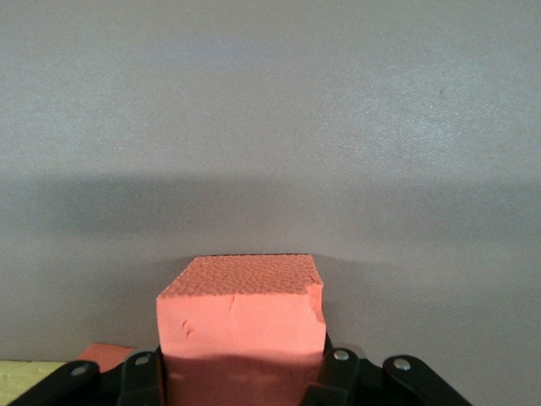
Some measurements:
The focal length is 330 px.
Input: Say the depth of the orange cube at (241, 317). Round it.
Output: 4 in
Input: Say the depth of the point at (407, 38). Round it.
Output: 6 in
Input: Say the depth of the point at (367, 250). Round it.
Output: 7 in
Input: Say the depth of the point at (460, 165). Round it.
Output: 6 in
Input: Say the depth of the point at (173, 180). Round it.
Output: 6 in
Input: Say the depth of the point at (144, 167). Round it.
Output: 6 in
